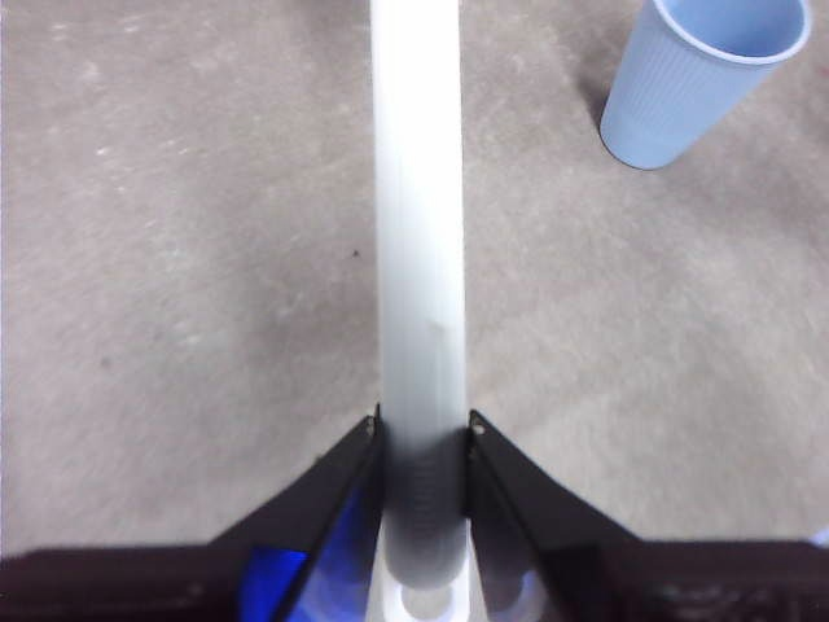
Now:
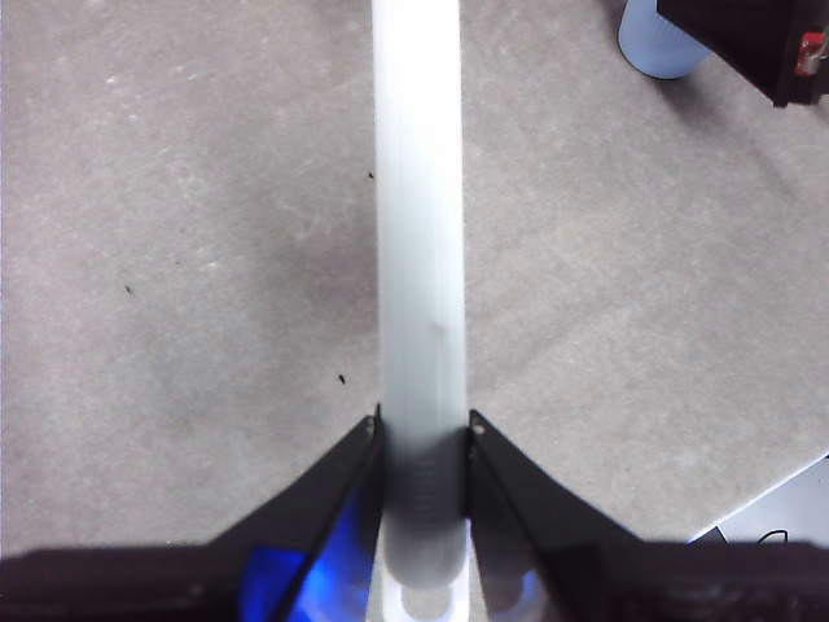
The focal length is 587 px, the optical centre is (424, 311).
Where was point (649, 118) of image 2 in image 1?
[628, 206]
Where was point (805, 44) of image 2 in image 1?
moved
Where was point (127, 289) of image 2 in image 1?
[104, 363]
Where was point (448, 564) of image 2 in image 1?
moved
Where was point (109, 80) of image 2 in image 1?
[99, 152]
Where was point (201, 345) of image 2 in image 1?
[175, 423]
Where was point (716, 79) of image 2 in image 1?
[694, 171]
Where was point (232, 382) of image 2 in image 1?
[205, 463]
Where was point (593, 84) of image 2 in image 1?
[575, 172]
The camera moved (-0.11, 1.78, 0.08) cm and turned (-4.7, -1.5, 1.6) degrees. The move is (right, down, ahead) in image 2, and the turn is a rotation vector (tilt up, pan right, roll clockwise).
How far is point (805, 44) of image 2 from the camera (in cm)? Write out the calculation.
Match in image 1: it moved, so can't triangulate
Depth by eye ≈ 24.3 cm
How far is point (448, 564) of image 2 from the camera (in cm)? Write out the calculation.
Match in image 1: it moved, so can't triangulate
Depth by eye ≈ 11.8 cm
